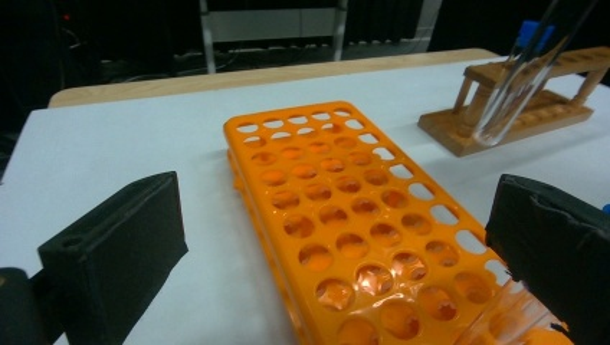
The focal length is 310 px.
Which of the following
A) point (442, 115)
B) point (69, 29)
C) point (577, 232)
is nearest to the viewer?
point (577, 232)

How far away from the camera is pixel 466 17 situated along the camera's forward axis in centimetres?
133.4

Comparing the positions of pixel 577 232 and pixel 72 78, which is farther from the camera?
pixel 72 78

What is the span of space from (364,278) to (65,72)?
1476 millimetres

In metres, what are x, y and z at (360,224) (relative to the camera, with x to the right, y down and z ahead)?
(0.033, 0.031, 0.185)

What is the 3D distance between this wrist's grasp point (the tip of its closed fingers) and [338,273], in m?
0.06

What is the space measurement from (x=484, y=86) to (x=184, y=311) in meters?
0.31

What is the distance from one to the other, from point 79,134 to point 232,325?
263 millimetres

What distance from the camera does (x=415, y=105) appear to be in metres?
0.41

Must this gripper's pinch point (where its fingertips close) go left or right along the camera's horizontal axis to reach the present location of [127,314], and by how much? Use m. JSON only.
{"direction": "left", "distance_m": 0.047}

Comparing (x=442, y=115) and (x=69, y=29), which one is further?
(x=69, y=29)

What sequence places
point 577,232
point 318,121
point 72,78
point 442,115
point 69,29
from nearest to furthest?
point 577,232
point 318,121
point 442,115
point 72,78
point 69,29

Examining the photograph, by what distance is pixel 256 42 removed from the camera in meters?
2.16

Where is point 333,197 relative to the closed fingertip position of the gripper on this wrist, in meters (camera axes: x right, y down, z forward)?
(0.008, 0.008, 0.087)

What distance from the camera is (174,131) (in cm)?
33.2

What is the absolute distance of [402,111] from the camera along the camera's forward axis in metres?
0.40

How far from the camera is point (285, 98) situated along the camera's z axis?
0.41 meters

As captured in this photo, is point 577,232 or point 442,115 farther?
point 442,115

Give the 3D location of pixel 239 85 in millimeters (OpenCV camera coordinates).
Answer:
(-98, -132, 469)

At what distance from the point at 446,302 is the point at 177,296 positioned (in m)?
0.16

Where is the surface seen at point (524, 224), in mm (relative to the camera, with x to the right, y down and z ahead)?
(52, 12, 74)

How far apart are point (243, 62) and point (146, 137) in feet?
6.19

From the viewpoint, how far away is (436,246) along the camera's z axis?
181 millimetres

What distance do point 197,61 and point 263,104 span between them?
1874 mm

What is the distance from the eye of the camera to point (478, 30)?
51.02 inches

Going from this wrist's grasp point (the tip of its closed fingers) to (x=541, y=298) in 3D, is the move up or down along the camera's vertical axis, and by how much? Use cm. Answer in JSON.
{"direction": "down", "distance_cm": 2.1}

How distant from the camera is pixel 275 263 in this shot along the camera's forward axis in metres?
0.19
